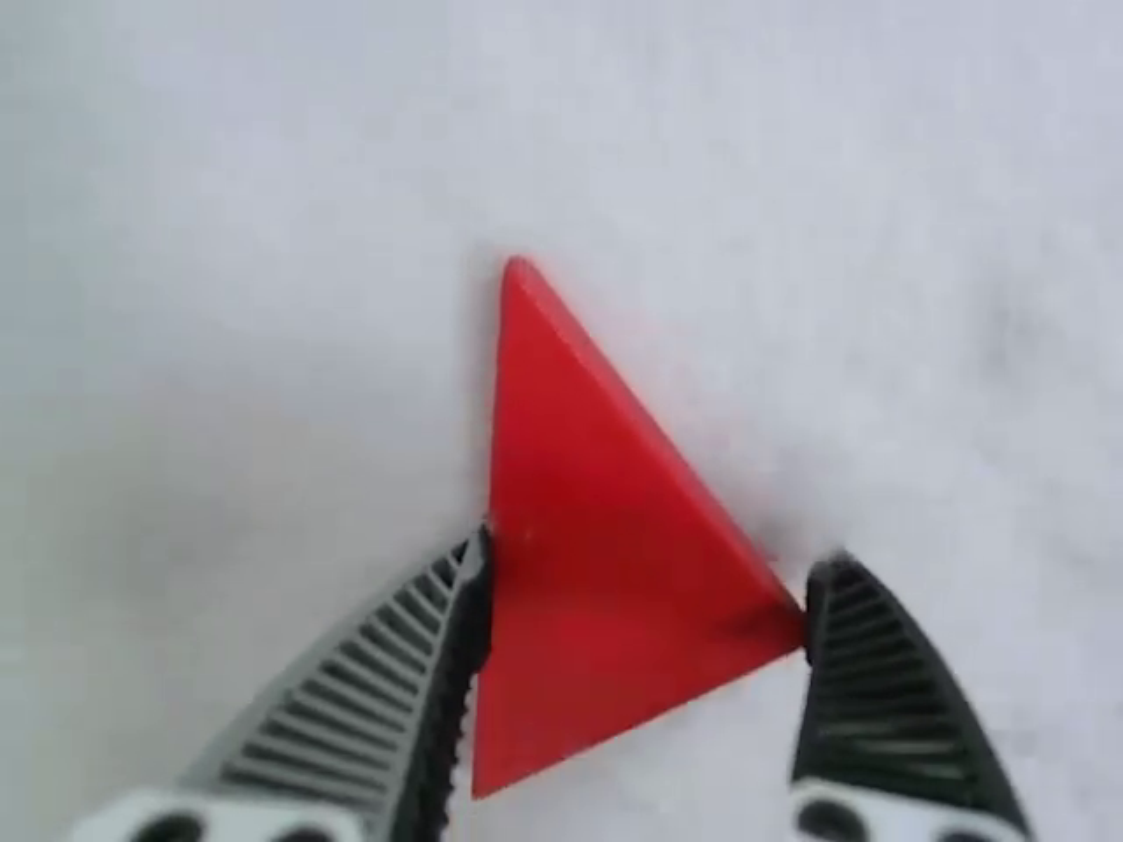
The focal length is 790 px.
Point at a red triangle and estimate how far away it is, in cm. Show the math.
Pixel: (637, 600)
Edges: (493, 526), (748, 541)
Apparent size = √((748 − 493)² + (541 − 526)²) = 255 px
Actual size ≈ 3.8 cm
Distance from the camera = focal length × actual size ÷ apparent size = 790 × 3.8 ÷ 255 = 11.8 cm
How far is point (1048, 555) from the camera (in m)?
0.138
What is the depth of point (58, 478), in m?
0.115
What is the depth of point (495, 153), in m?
0.101
